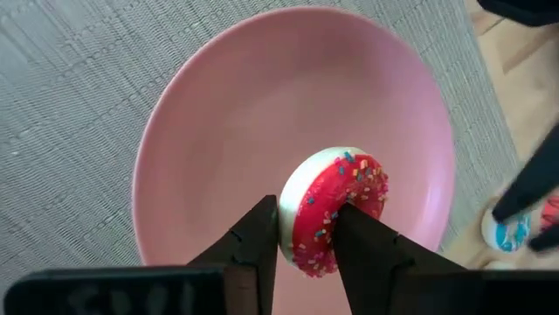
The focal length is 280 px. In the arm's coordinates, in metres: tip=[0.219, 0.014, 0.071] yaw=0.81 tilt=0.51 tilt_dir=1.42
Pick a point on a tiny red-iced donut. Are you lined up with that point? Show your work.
Tiny red-iced donut: at (316, 203)
Spot straight below the gripper: (249, 184)
Gap right in the image ≈ -0.008 m (measured parallel to the ground, though from here the point appears right of the landing spot)
Gap up in the image ≈ 0.007 m (measured parallel to the ground, though from here the point appears below the landing spot)
Image right, in the arm's axes = (cos(yaw), sin(yaw)) = (cos(0.81), sin(0.81)) = (0.689, 0.724)
Image up, in the arm's axes = (-sin(yaw), cos(yaw)) = (-0.724, 0.689)
Move = gap right · image right + gap up · image up = -0.008 · (0.689, 0.724) + 0.007 · (-0.724, 0.689) = (-0.011, -0.001) m
New position = tip + move = (0.219, 0.014) + (-0.011, -0.001) = (0.208, 0.013) m
Distance to move = √((-0.011)² + (-0.001)²) = 0.011 m
Lined up (within 0.02 m)? 0.011 < 0.02, so yes
